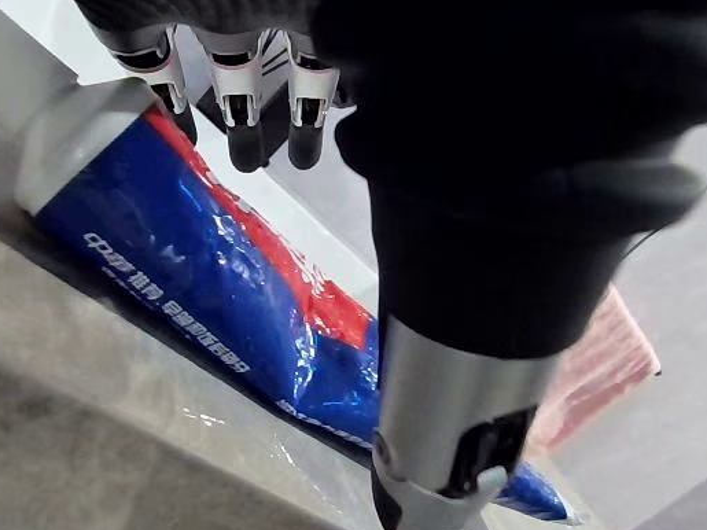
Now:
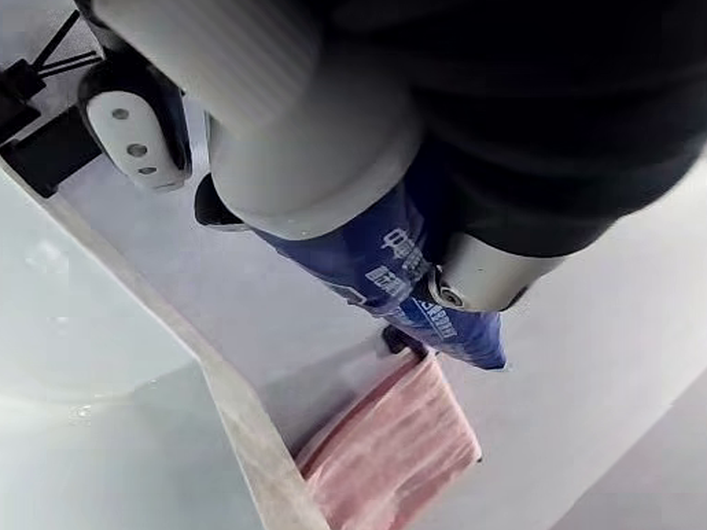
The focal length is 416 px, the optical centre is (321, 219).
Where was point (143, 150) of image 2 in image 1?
moved
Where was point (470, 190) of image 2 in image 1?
on the gripper
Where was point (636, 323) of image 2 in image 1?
out of view
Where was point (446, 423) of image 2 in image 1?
[619, 336]
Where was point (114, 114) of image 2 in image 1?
moved
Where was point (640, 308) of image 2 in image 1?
out of view
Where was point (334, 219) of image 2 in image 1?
moved
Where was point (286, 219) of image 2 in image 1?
moved
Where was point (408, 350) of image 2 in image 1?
hidden
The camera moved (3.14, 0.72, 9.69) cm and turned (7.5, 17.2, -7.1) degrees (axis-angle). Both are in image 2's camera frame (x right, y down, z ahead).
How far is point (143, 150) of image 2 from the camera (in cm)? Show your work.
Match in image 1: it moved, so can't triangulate
Depth ≈ 10.5 cm
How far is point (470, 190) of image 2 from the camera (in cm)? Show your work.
Match in image 1: it moves with the camera, so can't triangulate
Depth ≈ 7.3 cm
